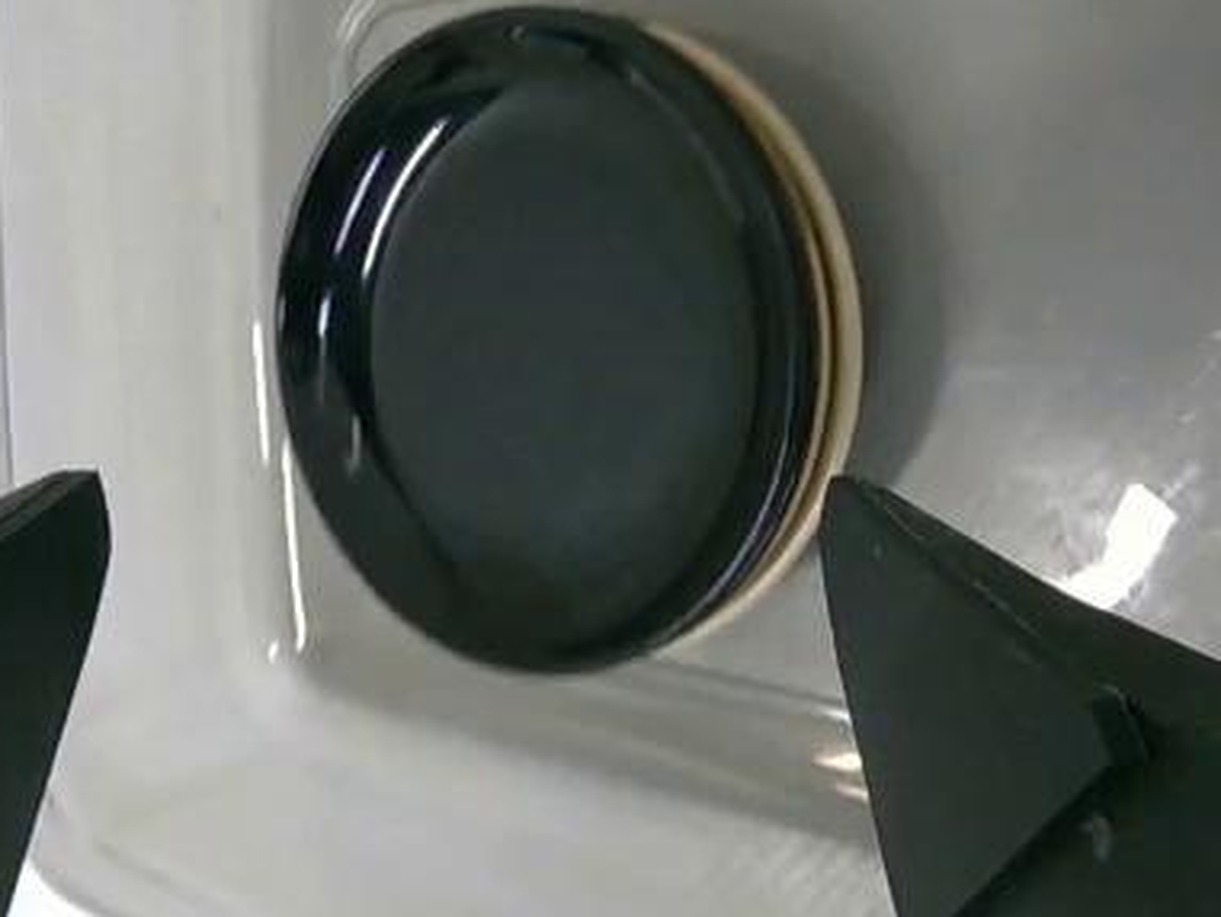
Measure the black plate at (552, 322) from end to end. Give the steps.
True span: about 14.4 cm
Edges: (548, 11), (548, 668)
Span in the image = 668 - 11 = 657 px
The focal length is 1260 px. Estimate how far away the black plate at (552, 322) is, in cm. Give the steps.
Distance = focal length * true span / span in the image = 1260 * 14.4 / 657 = 27.6 cm
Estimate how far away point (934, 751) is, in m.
0.111
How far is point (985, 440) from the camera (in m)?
0.264
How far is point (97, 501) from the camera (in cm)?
14.9
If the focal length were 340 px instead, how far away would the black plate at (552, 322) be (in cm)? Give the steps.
Distance = focal length * true span / span in the image = 340 * 14.4 / 657 = 7.5 cm
